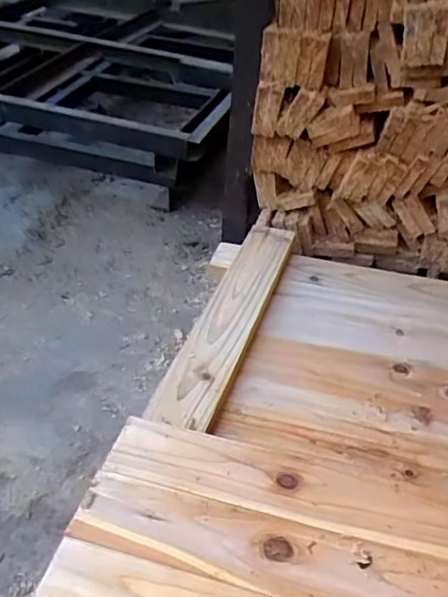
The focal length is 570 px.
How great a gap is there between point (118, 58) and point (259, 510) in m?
1.879

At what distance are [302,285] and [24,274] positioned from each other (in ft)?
2.311

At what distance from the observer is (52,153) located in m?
1.614

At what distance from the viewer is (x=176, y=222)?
1513 mm

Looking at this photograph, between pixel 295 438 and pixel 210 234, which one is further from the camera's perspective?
pixel 210 234

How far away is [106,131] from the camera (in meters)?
1.454

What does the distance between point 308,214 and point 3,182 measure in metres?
1.004

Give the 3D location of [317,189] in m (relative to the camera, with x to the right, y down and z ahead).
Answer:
(0.166, -0.191, 1.030)

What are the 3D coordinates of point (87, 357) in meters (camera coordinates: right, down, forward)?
(-0.254, 0.110, 1.068)

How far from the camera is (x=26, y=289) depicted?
1257 millimetres

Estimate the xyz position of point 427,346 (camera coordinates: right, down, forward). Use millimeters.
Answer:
(274, 64, 769)

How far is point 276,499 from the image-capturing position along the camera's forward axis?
1.698 feet

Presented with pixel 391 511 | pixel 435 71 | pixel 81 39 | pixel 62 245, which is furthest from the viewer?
pixel 81 39

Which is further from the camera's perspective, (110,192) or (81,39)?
(81,39)

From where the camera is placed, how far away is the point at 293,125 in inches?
37.45

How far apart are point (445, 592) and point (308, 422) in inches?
9.31

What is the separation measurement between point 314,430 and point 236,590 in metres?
0.233

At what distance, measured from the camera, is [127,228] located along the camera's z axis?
4.895ft

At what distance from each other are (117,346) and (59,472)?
12.21 inches

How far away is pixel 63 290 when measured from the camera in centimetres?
126.1

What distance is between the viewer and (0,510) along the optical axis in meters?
0.798

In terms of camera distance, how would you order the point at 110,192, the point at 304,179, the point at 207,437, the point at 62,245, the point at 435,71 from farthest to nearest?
the point at 110,192 > the point at 62,245 > the point at 304,179 > the point at 435,71 > the point at 207,437

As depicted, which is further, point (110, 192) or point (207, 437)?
point (110, 192)
